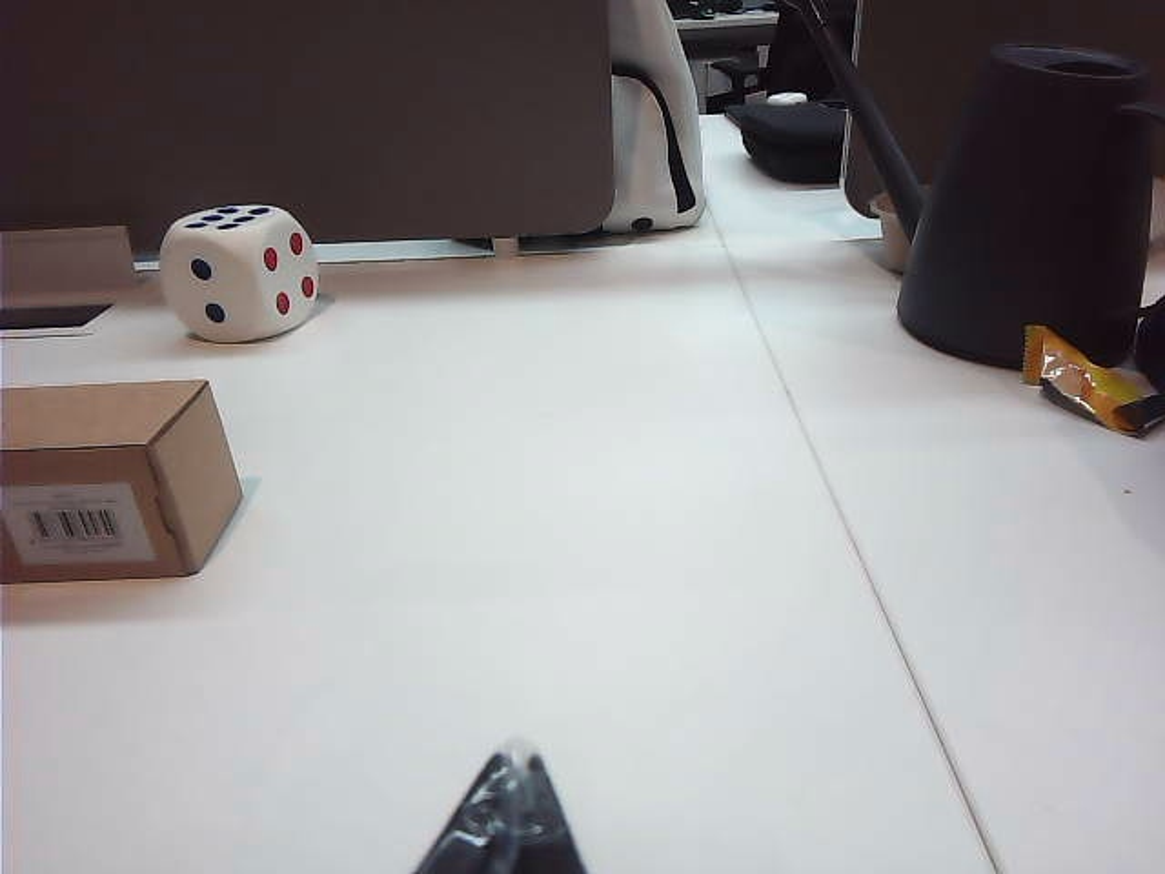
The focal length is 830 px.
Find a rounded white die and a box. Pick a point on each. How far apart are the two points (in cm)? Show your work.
Rounded white die: pixel (239, 272), depth ≈ 57.9 cm
Box: pixel (110, 477), depth ≈ 34.7 cm
Difference across the image ≈ 13.9 cm
Depth difference = 57.9 − 34.7 = 23.2 cm
Straight-line distance = √(difference across the image² + depth difference²) = √(13.9² + 23.2²) = 27.0 cm
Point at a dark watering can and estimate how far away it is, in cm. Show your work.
Position in the image: (1038, 203)
Edges: (930, 345), (977, 78)
Size in the image = √((977 − 930)² + (345 − 78)²) = 271 px
Real size ≈ 16.3 cm
Distance = focal length × real size / size in the image = 830 × 16.3 / 271 = 49.9 cm
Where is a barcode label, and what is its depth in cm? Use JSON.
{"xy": [79, 521], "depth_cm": 35.7}
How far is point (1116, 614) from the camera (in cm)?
32.4
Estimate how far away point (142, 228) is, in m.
0.742
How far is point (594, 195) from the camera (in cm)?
72.6
